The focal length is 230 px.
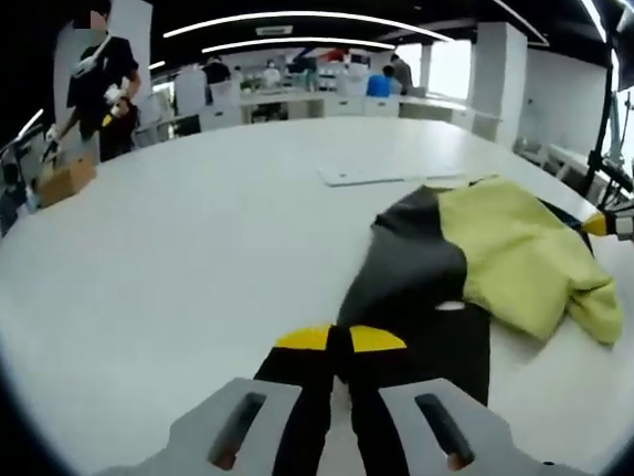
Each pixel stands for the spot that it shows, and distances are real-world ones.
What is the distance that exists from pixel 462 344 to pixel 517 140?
143.07 inches

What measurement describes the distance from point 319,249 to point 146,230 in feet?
0.84

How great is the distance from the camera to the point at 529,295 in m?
0.13

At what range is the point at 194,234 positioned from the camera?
0.860 feet

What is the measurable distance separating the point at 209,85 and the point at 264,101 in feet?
1.90

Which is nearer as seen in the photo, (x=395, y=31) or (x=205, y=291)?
(x=205, y=291)

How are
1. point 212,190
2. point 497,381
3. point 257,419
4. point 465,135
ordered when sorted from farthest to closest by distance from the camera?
point 465,135, point 212,190, point 497,381, point 257,419

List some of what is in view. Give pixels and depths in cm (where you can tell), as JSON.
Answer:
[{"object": "thin flat template", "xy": [383, 173], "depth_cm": 38.0}, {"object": "cardboard box", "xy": [65, 178]}, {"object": "person", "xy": [96, 82]}, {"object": "white table", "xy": [173, 275], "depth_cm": 20.8}]

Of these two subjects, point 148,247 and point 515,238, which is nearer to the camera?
point 515,238

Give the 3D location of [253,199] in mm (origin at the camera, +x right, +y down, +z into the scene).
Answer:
(-91, -54, 325)

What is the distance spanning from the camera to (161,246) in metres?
0.24

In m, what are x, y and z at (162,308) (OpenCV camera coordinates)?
(-0.143, 0.066, 0.175)

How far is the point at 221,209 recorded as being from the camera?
30.9 cm

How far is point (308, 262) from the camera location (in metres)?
0.22

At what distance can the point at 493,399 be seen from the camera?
96 mm

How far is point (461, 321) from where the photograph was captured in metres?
0.14

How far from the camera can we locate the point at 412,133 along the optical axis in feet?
2.19

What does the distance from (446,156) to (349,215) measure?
38.3 cm
